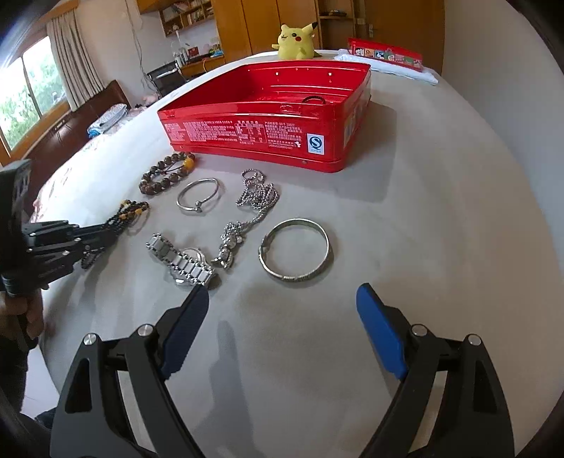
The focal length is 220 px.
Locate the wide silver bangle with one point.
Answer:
(296, 252)

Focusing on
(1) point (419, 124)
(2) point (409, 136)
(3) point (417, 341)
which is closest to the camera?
(3) point (417, 341)

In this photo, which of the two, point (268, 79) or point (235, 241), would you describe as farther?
point (268, 79)

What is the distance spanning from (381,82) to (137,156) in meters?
0.539

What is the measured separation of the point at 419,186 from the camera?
0.173m

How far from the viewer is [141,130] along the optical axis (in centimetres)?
37.6

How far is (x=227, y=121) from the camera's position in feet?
0.638

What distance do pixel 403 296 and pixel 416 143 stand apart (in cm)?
20.0

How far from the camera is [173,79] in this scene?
1.736 metres

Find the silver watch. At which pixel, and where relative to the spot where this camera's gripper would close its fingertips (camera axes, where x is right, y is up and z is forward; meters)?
[183,262], offset (-0.074, 0.013, 0.017)

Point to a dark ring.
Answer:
[312,100]

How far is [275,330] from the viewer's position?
11.8cm

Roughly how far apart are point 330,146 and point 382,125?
0.136 metres

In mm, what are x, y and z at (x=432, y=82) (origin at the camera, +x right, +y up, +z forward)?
(449, 448, 416)

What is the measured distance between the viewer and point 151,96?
6.555 feet

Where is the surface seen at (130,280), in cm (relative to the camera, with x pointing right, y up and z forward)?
(-13.0, -4.3, 14.8)

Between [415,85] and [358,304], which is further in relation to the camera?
[415,85]

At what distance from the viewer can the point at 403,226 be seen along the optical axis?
149mm

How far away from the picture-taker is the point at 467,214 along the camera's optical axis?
14.7 cm

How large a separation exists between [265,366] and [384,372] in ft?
0.223
